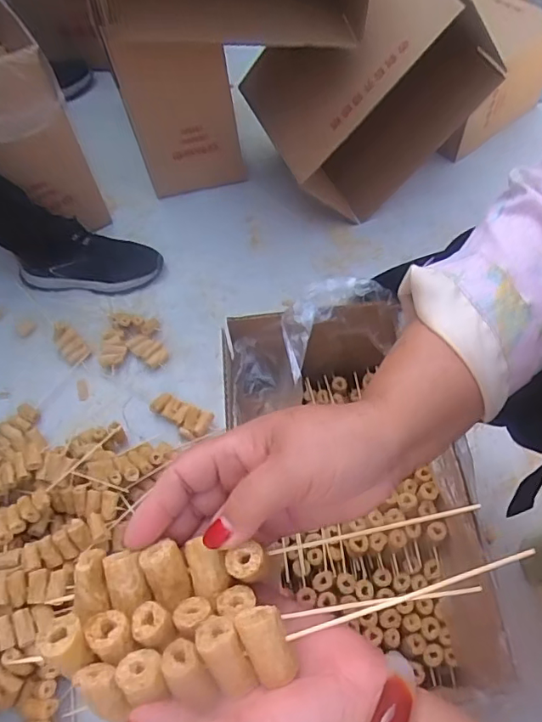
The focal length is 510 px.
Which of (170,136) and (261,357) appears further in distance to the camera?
(170,136)

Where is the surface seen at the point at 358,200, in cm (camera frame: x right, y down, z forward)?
(18.1, -31.2, 101.6)

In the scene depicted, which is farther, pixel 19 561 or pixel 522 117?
pixel 522 117

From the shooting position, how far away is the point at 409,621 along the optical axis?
470 millimetres

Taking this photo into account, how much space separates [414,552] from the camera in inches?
19.53

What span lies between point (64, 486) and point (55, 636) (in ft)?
1.628

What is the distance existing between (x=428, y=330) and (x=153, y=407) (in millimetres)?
628

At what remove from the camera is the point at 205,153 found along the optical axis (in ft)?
3.512

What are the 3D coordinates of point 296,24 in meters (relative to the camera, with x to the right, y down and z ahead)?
(0.047, -0.498, 0.799)

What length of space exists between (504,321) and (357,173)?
750 mm

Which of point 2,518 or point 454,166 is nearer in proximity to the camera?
point 2,518

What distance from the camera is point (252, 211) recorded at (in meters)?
1.106

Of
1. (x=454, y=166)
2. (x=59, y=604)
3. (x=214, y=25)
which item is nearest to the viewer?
(x=59, y=604)

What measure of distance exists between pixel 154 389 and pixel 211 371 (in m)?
0.098

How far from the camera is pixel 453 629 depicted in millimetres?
459

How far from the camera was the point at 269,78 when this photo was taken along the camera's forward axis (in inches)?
42.41

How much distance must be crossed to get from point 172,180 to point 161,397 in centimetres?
51.1

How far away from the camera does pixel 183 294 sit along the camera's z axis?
99.2 cm

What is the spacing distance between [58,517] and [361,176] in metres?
0.757

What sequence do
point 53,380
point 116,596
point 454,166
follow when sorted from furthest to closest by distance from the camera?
point 454,166, point 53,380, point 116,596

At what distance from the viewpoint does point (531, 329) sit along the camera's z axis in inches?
11.09

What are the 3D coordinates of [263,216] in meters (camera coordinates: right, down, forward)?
(-0.004, -0.294, 1.094)

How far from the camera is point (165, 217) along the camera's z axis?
3.648 ft
